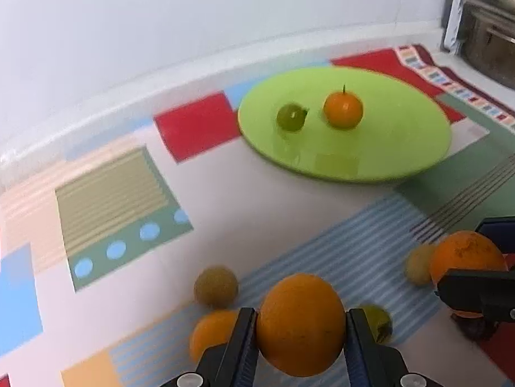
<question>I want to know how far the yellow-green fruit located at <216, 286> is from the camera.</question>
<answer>195 mm</answer>
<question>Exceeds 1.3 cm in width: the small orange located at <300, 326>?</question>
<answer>yep</answer>
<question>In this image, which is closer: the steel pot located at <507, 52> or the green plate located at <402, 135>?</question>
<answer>the green plate</answer>
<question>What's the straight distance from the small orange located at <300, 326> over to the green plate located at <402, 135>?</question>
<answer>275 mm</answer>
